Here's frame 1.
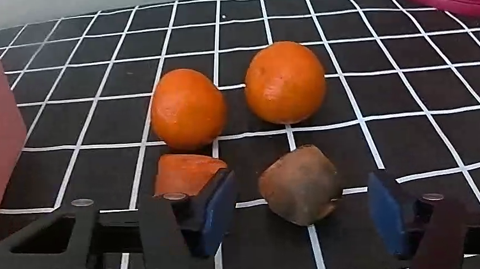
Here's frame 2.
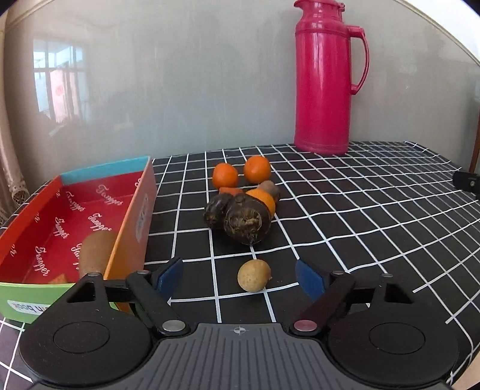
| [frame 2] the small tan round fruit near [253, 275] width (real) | 2.6 centimeters. |
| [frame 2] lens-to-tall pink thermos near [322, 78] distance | 38.9 centimeters. |
